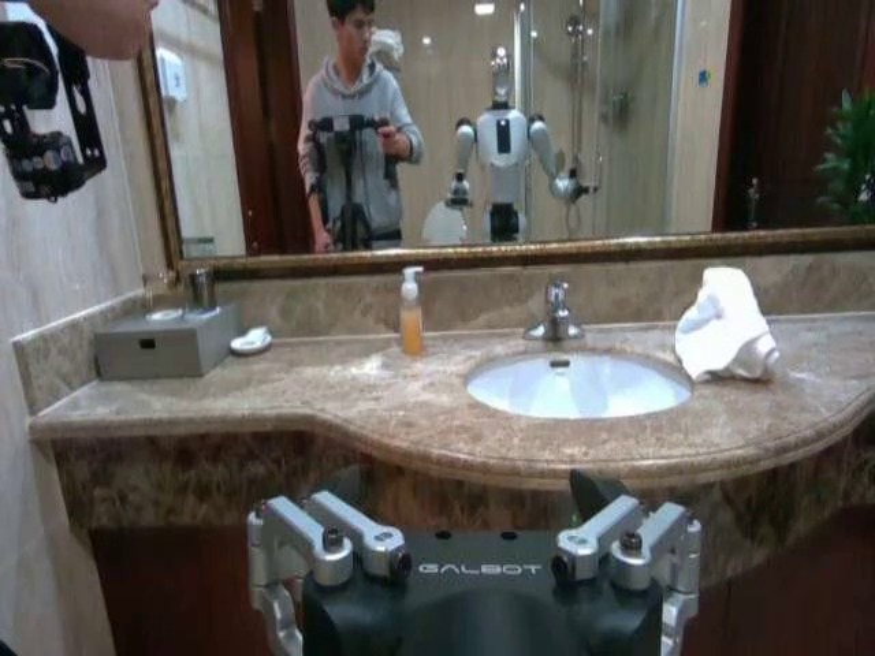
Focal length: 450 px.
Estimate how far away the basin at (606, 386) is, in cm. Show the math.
True span ≈ 39.2 cm
Opposite edges: (468, 386), (691, 386)
Span in pixels = 691 − 468 = 223 px
Distance = focal length × true span ÷ span in pixels = 450 × 39.2 ÷ 223 = 79.1 cm
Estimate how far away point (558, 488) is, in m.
0.579
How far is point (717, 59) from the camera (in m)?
2.008
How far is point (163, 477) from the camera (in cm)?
80.4
